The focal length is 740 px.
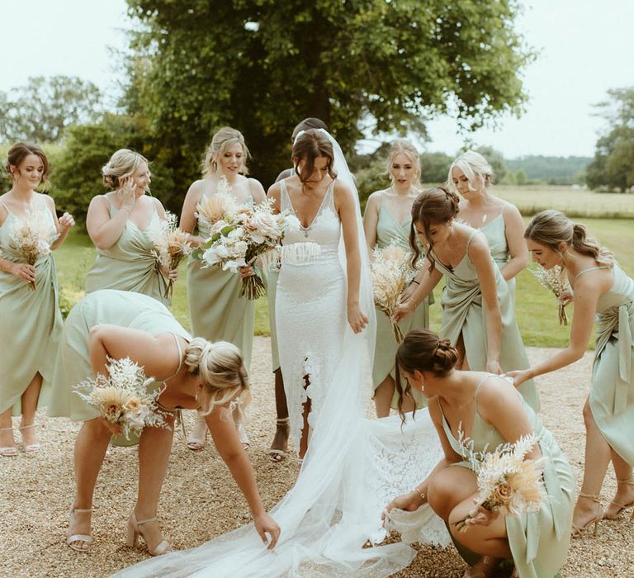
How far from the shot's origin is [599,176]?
26.4 meters

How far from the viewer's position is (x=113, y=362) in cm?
346

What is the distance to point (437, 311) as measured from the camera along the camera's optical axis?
531 inches

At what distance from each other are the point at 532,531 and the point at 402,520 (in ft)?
3.04

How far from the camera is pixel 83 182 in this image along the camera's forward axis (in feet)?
62.0

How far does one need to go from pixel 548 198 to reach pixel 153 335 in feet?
68.3

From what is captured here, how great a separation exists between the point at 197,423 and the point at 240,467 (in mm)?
2393

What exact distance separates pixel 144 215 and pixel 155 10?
1176 cm

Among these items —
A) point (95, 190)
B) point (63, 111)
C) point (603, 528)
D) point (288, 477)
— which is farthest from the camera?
point (63, 111)

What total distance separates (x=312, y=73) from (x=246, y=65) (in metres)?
1.66

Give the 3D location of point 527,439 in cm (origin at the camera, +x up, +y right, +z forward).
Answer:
(-62, 87, 305)

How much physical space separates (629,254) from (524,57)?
5.50m

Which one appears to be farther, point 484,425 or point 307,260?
point 307,260

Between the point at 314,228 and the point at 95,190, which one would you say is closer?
the point at 314,228

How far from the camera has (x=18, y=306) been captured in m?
5.83

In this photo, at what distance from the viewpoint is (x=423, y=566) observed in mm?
3916

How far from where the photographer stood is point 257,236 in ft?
15.1

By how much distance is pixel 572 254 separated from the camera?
412 cm

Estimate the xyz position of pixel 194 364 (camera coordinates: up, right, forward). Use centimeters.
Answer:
(-36, -58, 353)

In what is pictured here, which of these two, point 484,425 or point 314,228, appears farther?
point 314,228

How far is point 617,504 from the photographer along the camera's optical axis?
4570 millimetres

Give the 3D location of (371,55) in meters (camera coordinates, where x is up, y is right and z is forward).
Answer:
(4.86, 1.13, 15.41)

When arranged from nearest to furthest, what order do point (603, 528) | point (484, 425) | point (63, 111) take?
point (484, 425)
point (603, 528)
point (63, 111)
